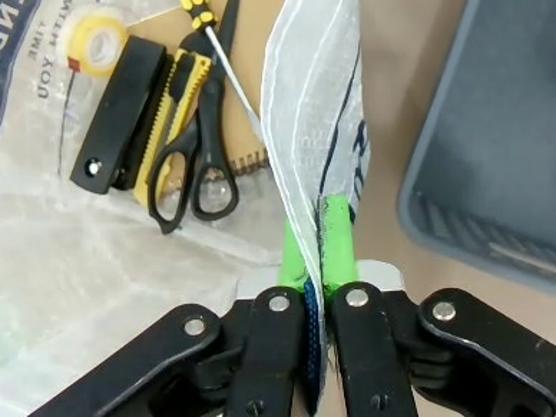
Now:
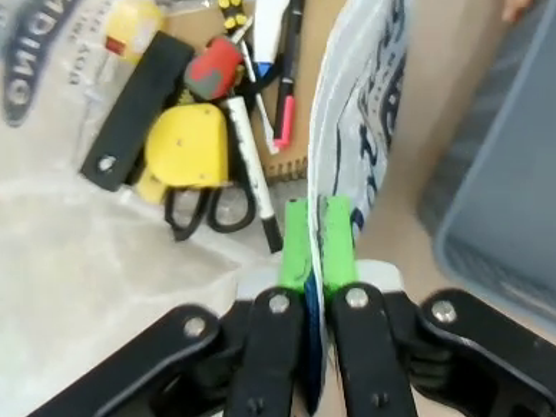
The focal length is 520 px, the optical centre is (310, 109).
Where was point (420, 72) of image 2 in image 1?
[387, 40]
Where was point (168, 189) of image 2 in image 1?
[148, 191]
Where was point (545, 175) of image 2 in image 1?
[534, 128]
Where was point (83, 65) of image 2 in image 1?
[49, 78]
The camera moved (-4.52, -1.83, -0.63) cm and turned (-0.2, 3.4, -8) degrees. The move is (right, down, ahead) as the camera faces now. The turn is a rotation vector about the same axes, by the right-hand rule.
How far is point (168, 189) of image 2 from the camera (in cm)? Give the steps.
In image 1: (148, 191)
Lens distortion: too large to triangulate
Estimated depth ≈ 36.9 cm
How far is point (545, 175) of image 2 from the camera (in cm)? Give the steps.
In image 1: (534, 128)
Lens distortion: too large to triangulate
Estimated depth ≈ 39.4 cm
